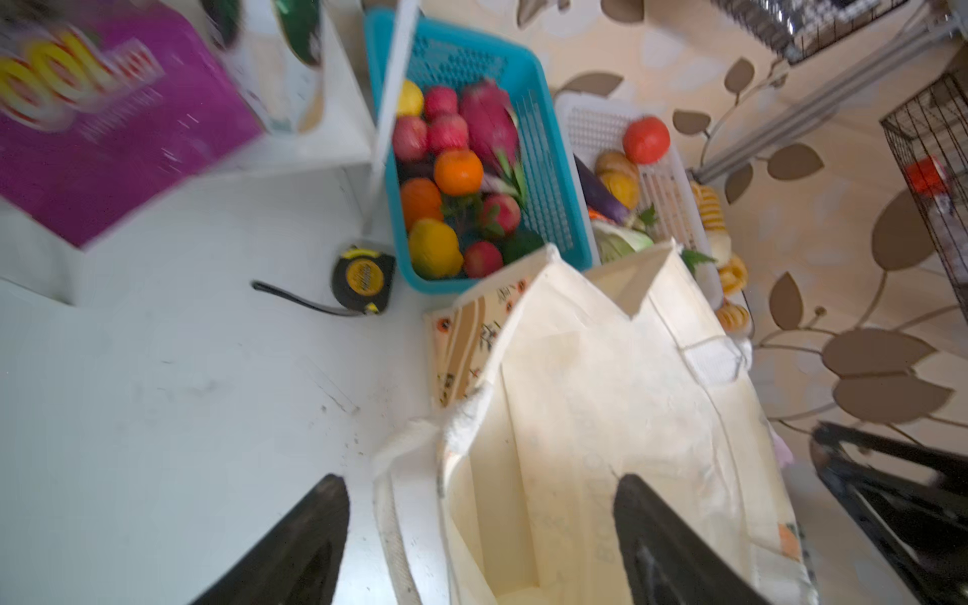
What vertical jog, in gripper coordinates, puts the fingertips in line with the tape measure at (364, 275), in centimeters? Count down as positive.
6.6
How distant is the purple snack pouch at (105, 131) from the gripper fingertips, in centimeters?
26.7
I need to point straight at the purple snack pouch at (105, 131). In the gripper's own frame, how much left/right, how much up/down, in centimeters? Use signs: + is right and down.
(-20.6, -8.3)
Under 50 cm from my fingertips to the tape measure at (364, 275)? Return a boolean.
true
